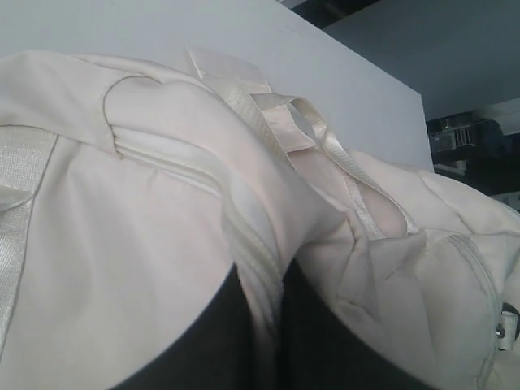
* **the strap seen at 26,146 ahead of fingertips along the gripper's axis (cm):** 9.9
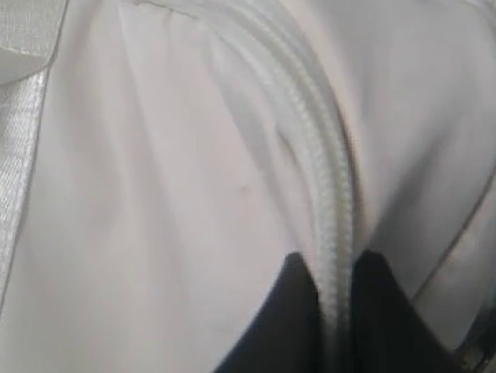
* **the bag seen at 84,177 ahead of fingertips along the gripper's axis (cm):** 12.8
